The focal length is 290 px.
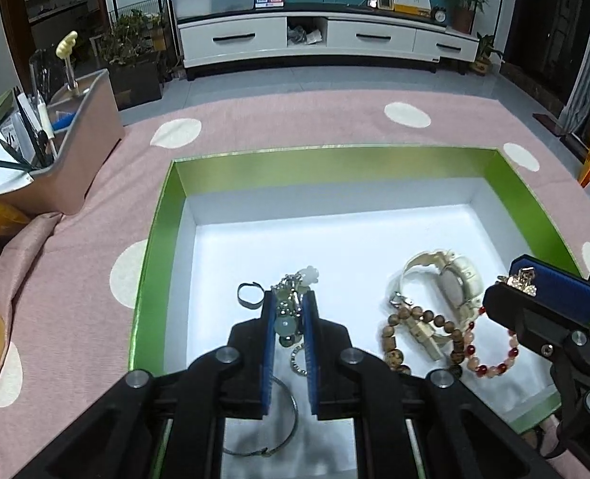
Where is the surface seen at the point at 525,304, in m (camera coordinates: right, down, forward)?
(0.091, 0.027, 0.087)

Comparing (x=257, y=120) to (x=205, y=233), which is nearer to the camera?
(x=205, y=233)

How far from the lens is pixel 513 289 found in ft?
0.305

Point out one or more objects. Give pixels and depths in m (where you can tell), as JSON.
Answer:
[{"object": "small toothed ring", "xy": [297, 358]}, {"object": "red bead bracelet", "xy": [493, 363]}, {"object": "green bead charm", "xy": [285, 327], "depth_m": 0.117}, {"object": "green box", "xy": [164, 228], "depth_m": 0.166}, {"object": "wooden bead bracelet", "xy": [402, 337]}, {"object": "black ring", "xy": [248, 294]}]

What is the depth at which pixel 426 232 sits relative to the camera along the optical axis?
0.241 metres

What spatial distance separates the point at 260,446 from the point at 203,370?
11.2 centimetres

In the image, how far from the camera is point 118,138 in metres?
0.334

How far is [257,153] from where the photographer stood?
0.627ft

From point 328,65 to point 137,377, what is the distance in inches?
74.96

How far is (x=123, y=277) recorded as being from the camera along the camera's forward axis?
0.696 ft

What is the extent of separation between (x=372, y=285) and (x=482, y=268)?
0.350 ft

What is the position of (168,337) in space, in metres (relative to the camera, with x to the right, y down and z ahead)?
(-0.072, 0.057, 0.151)

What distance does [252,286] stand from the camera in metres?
0.210

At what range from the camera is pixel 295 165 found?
203mm

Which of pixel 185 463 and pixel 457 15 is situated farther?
pixel 457 15

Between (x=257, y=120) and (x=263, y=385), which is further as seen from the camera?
(x=257, y=120)

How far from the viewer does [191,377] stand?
69mm

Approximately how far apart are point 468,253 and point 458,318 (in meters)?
0.068
